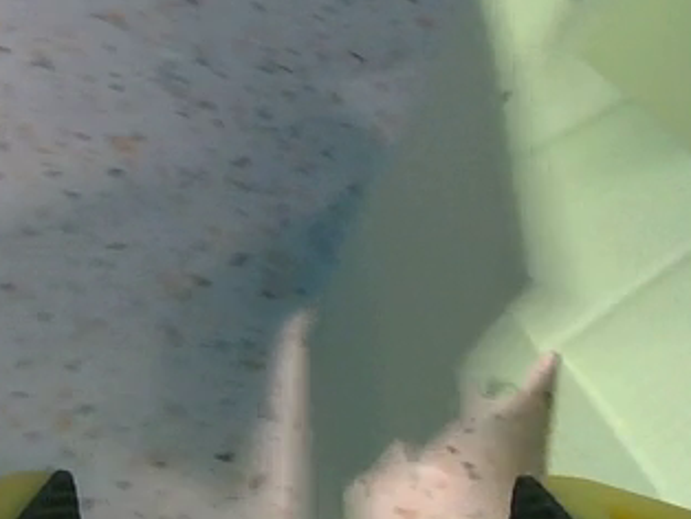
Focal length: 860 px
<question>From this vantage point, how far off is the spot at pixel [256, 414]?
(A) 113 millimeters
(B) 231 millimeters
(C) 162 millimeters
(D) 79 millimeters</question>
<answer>C</answer>
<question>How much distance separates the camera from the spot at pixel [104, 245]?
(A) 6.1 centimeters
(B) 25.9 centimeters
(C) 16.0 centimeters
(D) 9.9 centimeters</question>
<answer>C</answer>
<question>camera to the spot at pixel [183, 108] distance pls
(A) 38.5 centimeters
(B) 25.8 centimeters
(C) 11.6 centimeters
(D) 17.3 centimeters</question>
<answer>D</answer>
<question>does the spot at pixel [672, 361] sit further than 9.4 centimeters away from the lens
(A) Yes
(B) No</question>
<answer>A</answer>
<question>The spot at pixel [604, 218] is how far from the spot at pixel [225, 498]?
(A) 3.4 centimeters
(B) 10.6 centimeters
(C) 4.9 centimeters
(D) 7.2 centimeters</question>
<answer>B</answer>
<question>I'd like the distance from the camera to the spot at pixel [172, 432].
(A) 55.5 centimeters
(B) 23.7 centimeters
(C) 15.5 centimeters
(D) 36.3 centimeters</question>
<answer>C</answer>
